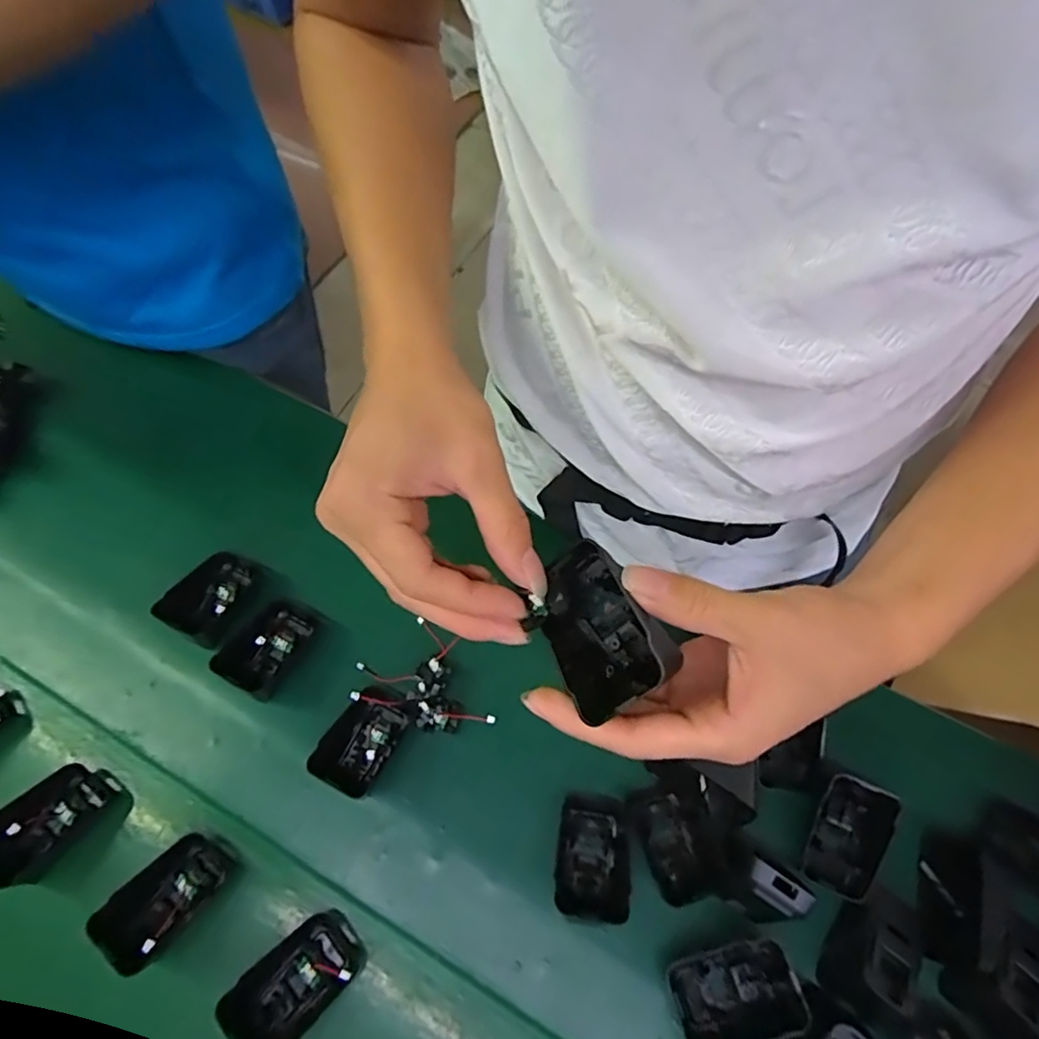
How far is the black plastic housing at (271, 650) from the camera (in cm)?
43.6
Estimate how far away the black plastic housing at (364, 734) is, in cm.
41.1
